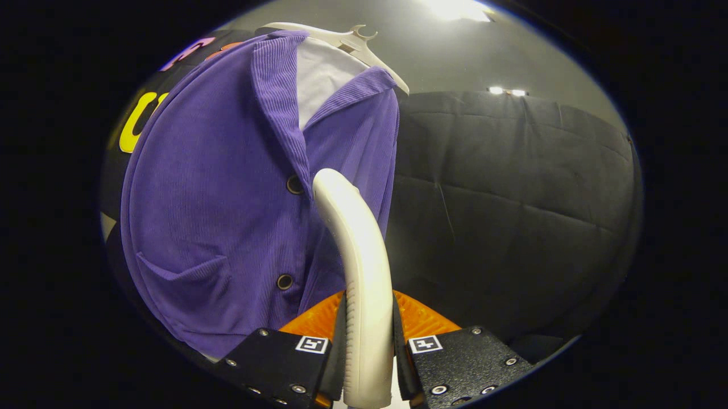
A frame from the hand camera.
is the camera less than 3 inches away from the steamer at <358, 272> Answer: Nope
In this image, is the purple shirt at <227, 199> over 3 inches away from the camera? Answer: Yep
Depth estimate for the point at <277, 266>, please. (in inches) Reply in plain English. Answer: That's 6.1 inches.
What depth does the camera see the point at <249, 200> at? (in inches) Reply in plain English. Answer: It's roughly 5.7 inches from the lens.
